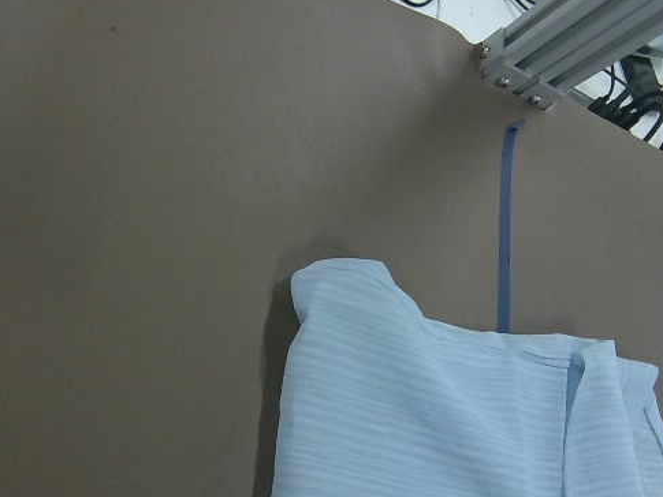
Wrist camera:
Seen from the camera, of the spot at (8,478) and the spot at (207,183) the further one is the spot at (207,183).
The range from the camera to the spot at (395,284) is 358 millimetres.
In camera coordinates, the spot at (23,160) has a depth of 290 millimetres.
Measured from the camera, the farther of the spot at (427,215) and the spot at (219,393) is the spot at (427,215).
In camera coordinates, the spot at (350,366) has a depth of 331 millimetres.
